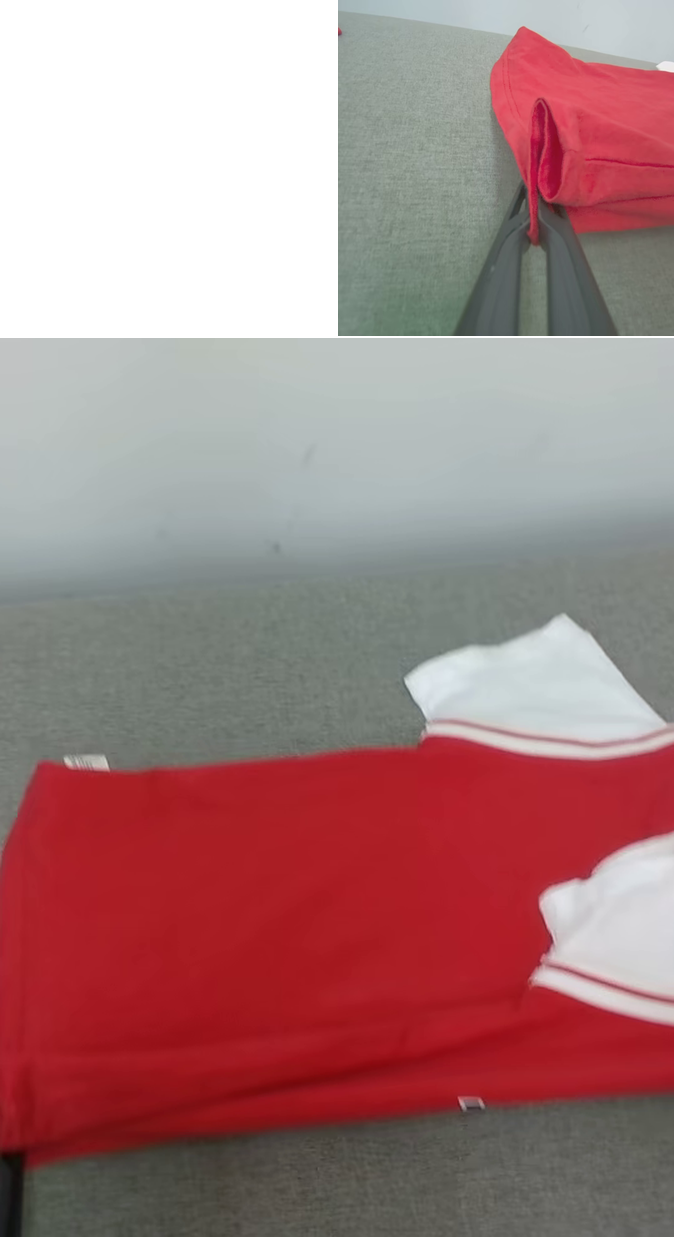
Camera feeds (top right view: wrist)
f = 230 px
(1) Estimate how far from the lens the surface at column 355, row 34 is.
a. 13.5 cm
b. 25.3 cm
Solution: b
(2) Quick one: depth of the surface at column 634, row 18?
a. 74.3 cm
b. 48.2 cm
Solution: b
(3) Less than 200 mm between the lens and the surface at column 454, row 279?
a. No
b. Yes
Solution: b
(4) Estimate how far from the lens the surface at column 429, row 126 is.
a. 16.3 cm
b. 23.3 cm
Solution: a
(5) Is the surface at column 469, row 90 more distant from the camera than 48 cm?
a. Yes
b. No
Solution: b
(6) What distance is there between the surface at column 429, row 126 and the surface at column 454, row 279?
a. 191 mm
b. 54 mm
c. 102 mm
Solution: c
